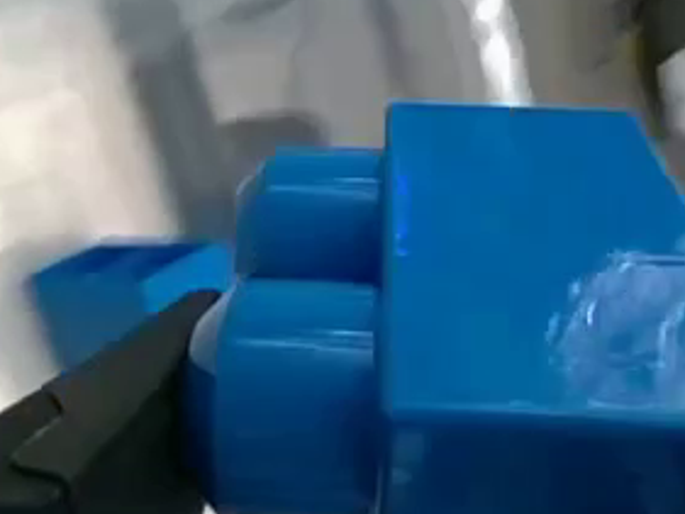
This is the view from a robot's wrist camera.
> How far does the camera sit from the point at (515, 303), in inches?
3.3
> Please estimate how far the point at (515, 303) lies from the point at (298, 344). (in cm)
2.3
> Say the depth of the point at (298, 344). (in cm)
8.2
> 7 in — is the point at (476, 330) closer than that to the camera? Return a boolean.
True
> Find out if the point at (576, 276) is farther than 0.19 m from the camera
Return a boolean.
False
